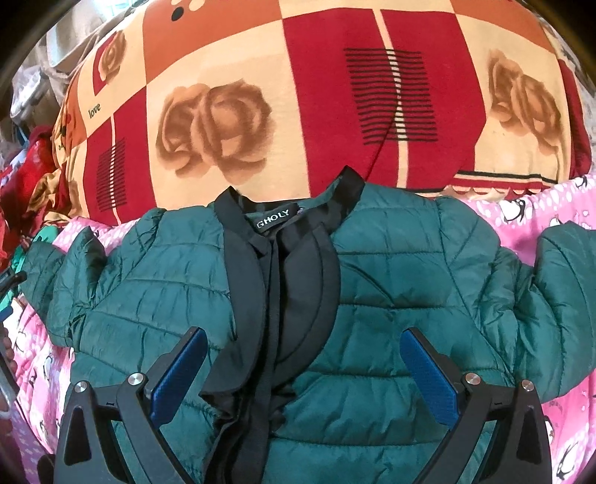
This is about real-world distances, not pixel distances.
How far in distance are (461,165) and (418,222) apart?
0.136 m

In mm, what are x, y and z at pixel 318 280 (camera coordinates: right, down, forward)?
(14, 13, 180)

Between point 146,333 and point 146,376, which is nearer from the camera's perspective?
point 146,376

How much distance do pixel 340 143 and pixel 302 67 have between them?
0.116 metres

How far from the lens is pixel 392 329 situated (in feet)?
0.500

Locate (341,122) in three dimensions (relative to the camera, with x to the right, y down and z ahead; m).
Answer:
(0.049, -0.171, 0.237)

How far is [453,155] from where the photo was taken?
22.3cm

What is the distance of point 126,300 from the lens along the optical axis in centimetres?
18.5

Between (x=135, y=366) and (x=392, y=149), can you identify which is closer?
(x=135, y=366)

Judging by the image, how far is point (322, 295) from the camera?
17.3cm

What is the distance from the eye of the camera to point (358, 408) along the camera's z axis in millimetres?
120

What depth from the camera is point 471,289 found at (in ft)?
0.492

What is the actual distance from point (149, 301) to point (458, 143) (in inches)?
15.68

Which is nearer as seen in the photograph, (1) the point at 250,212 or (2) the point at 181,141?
(1) the point at 250,212

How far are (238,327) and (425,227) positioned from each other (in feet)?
0.607

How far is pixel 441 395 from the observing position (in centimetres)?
6.3

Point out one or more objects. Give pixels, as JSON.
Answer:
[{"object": "pink penguin blanket", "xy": [559, 215]}]

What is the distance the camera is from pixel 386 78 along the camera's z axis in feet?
0.659
